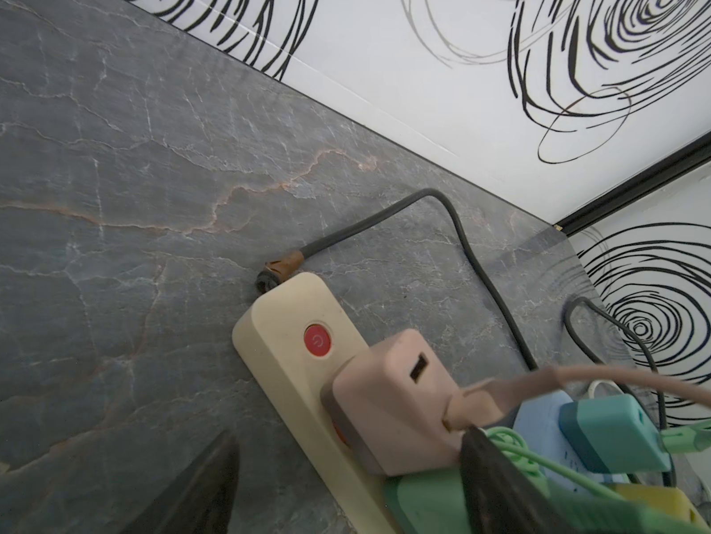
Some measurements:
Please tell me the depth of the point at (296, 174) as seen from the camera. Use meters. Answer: 0.228 m
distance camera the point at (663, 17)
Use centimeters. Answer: 33.6 cm
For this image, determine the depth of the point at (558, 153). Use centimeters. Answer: 47.4 cm
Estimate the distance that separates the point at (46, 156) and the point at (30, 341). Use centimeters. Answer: 8.3 cm
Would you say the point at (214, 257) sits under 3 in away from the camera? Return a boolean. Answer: false
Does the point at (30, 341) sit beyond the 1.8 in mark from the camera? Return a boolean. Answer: true
